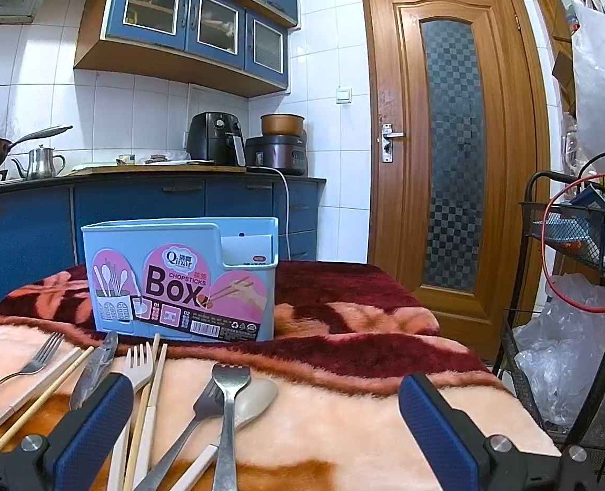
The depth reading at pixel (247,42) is 1370 millimeters.
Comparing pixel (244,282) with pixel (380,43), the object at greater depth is pixel (380,43).
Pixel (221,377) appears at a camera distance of 190 millimeters.
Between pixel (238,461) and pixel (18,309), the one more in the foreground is pixel (238,461).
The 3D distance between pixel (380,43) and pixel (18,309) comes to 1647 millimeters.
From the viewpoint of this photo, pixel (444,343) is 274 millimeters away.
